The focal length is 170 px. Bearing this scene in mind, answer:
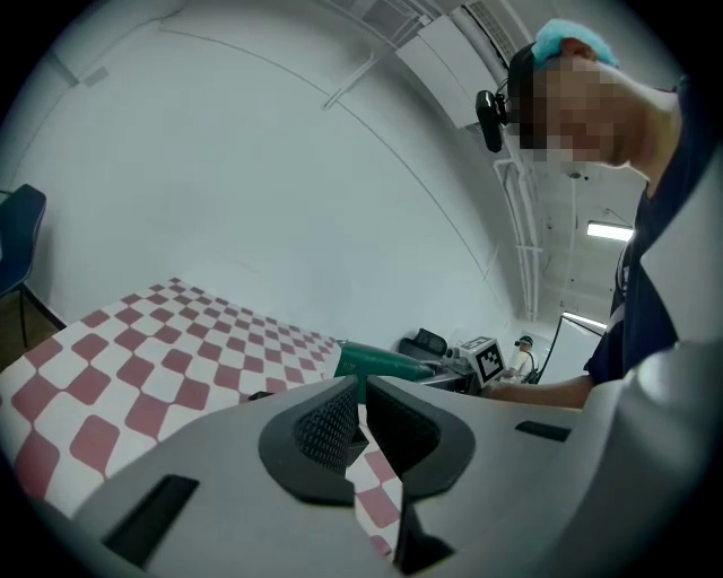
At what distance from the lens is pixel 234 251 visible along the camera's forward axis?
0.729 meters

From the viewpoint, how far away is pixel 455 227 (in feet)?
4.960

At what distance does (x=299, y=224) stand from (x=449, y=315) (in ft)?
5.634

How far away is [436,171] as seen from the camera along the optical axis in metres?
1.245

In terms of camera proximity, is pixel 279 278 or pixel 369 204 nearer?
pixel 279 278

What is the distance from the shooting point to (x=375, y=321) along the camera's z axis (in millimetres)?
1264

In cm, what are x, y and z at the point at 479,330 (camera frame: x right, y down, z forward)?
(184.9, 64.8, 232.4)

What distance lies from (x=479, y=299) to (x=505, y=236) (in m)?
1.227

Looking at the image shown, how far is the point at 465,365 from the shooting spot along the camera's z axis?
248 millimetres

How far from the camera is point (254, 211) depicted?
735 mm

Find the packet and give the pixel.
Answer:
(379, 360)

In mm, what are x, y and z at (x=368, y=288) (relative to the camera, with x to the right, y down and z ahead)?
(51, -4, 1172)

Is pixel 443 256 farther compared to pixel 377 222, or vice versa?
pixel 443 256

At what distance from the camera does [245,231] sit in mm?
736

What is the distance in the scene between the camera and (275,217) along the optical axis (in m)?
0.793

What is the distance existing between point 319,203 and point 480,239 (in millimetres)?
1942

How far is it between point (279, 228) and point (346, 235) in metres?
0.387

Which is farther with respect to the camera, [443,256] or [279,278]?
[443,256]
